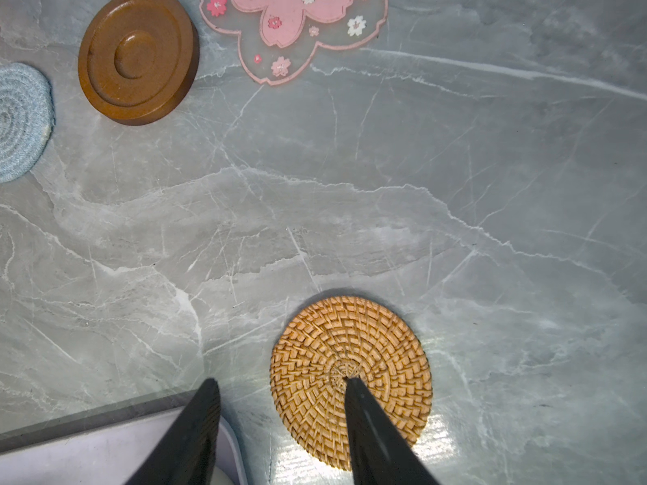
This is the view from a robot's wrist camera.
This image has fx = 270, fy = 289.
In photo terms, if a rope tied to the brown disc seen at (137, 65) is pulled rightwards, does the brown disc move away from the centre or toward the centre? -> toward the centre
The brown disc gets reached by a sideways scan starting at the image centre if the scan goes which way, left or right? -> left
